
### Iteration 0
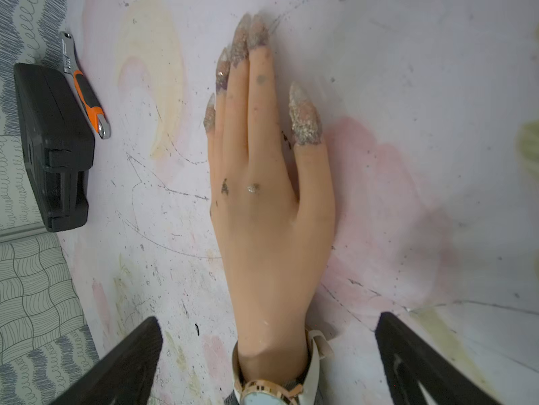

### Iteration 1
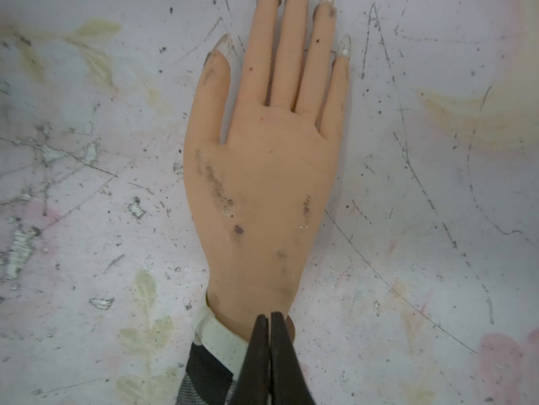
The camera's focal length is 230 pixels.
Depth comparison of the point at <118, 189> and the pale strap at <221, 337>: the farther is the point at <118, 189>.
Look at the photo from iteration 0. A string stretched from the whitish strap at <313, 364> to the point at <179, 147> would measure 19.8 cm.
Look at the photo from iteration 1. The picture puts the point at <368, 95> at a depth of 16.1 cm.
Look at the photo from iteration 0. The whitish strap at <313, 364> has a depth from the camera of 13.0 cm.
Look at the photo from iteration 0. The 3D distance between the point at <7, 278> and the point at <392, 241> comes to 100.6 cm.
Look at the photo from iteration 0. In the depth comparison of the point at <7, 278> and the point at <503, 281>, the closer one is the point at <503, 281>.
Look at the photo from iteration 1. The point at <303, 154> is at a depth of 12.5 cm.
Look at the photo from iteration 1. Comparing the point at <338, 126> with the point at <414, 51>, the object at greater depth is the point at <414, 51>.
